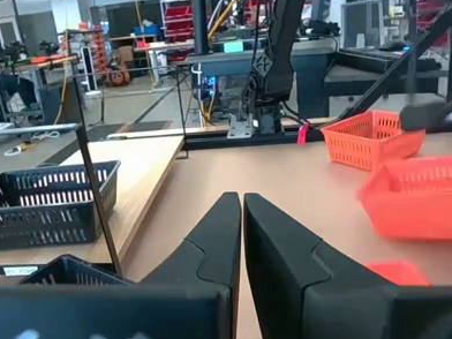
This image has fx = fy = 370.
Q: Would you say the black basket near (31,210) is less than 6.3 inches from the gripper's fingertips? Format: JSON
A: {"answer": false}
